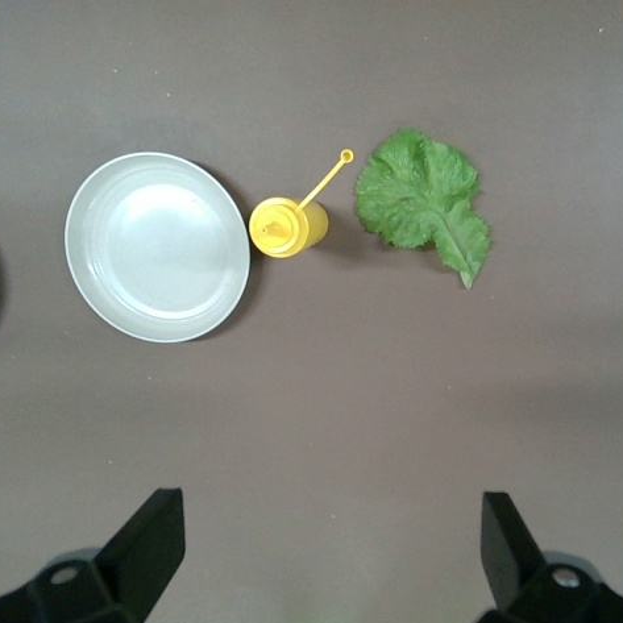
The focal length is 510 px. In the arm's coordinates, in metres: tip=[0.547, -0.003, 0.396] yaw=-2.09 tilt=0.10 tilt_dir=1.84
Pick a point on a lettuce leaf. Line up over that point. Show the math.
Lettuce leaf: pixel (418, 183)
Where the gripper would land: (381, 306)
Gap right in the picture ≈ 0.038 m
Gap up in the picture ≈ 0.128 m
Picture right, in the arm's axes = (cos(yaw), sin(yaw)) = (cos(-2.09), sin(-2.09)) = (-0.496, -0.868)
Picture up, in the arm's axes = (-sin(yaw), cos(yaw)) = (0.868, -0.496)
Move = gap right * picture right + gap up * picture up = 0.038 * (-0.496, -0.868) + 0.128 * (0.868, -0.496) = (0.092, -0.096) m
New position = tip + move = (0.547, -0.003) + (0.092, -0.096) = (0.639, -0.099) m
Length of the move = sqrt(0.092^2 + (-0.096)^2) = 0.133 m
Lined up before the move (within 0.02 m)? 0.133 >= 0.02, so no
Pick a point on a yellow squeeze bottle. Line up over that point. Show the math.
Yellow squeeze bottle: pixel (286, 227)
Where the gripper would land: (381, 306)
Gap right in the picture ≈ -0.067 m
Gap up in the picture ≈ 0.086 m
Picture right, in the arm's axes = (cos(yaw), sin(yaw)) = (cos(-2.09), sin(-2.09)) = (-0.496, -0.868)
Picture up, in the arm's axes = (-sin(yaw), cos(yaw)) = (0.868, -0.496)
Move = gap right * picture right + gap up * picture up = -0.067 * (-0.496, -0.868) + 0.086 * (0.868, -0.496) = (0.108, 0.016) m
New position = tip + move = (0.547, -0.003) + (0.108, 0.016) = (0.655, 0.013) m
Length of the move = sqrt(0.108^2 + 0.016^2) = 0.109 m
Lined up before the move (within 0.02 m)? 0.109 >= 0.02, so no
